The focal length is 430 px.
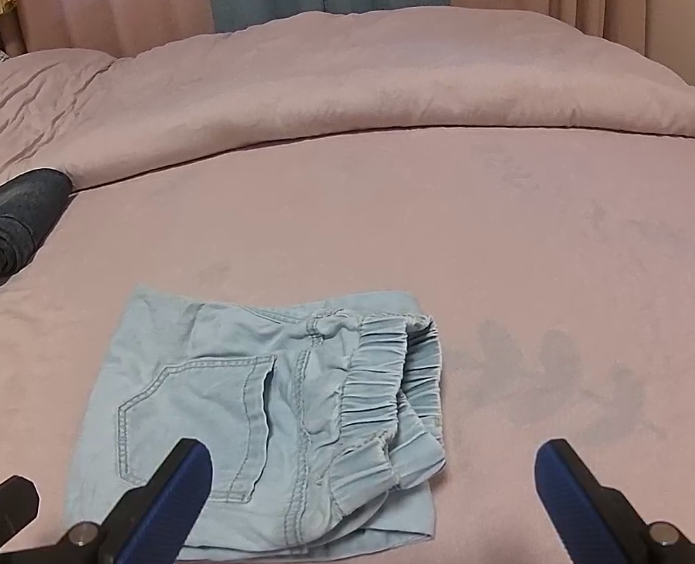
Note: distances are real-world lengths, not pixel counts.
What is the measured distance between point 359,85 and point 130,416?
521 mm

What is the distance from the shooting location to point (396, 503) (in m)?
0.202

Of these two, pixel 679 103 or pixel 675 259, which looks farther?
pixel 679 103

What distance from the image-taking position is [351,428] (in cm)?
21.4

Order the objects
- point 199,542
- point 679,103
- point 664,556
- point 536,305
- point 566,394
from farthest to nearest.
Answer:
point 679,103 > point 536,305 > point 566,394 > point 199,542 > point 664,556

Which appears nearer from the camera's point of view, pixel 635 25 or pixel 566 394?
pixel 566 394

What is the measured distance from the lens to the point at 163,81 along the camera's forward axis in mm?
852

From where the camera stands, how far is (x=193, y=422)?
0.256 metres

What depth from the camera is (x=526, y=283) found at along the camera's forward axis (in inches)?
12.84

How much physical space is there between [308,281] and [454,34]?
79.9 cm

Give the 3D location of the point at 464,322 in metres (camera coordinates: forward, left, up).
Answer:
(0.301, -0.084, -0.029)

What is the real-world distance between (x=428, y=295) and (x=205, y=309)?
17.2 centimetres

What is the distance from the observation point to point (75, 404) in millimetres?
283

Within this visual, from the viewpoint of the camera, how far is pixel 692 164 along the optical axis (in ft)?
1.577

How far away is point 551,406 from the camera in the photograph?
0.780ft

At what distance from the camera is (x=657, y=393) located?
0.229 m

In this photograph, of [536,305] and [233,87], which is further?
[233,87]

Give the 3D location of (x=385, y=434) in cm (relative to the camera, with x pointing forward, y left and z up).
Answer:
(20.3, -1.8, -7.5)

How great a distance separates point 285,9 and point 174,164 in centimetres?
82.7

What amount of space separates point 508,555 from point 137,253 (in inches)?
17.39

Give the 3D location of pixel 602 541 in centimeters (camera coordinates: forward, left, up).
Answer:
(6.5, -5.3, -5.3)

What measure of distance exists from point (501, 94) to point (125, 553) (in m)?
0.662

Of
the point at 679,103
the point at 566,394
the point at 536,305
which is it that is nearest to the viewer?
the point at 566,394
